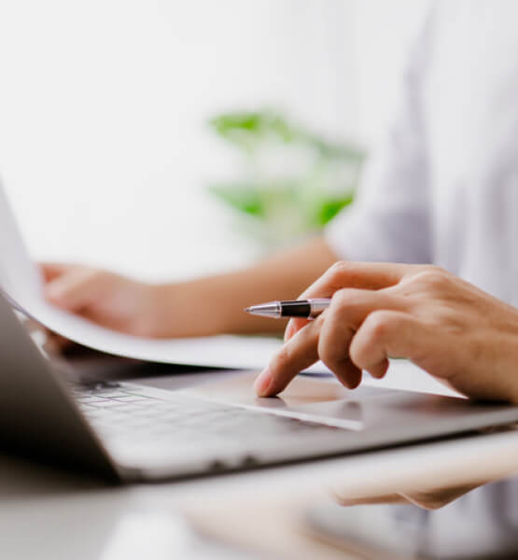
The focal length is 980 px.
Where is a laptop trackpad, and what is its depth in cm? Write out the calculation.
Location: (298, 399)
Edges: (189, 389), (391, 391)
Apparent span = √((391 - 189)² + (391 - 389)²) = 202 px
Physical span ≈ 10.5 cm
Distance from the camera = focal length × physical span / apparent span = 980 × 10.5 / 202 = 50.9 cm
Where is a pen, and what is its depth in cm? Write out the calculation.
Location: (290, 308)
Edges: (245, 311), (329, 305)
Apparent span = √((329 - 245)² + (311 - 305)²) = 84 px
Physical span ≈ 4.4 cm
Distance from the camera = focal length × physical span / apparent span = 980 × 4.4 / 84 = 51.3 cm
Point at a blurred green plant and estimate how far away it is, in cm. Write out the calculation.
Location: (286, 175)
Edges: (209, 123), (342, 207)
Apparent span = √((342 - 209)² + (207 - 123)²) = 157 px
Physical span ≈ 28.4 cm
Distance from the camera = focal length × physical span / apparent span = 980 × 28.4 / 157 = 177.3 cm
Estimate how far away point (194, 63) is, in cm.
189.1
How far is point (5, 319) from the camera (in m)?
0.427
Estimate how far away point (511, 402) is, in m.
0.496
